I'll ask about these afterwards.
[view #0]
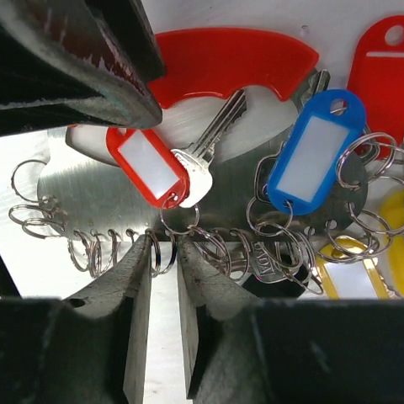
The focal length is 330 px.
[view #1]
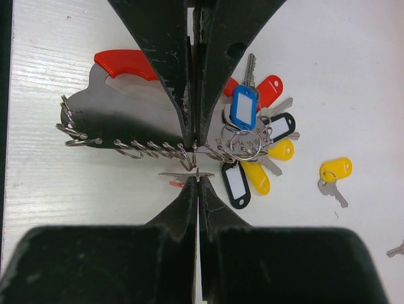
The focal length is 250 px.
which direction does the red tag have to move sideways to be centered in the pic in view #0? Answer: Left.
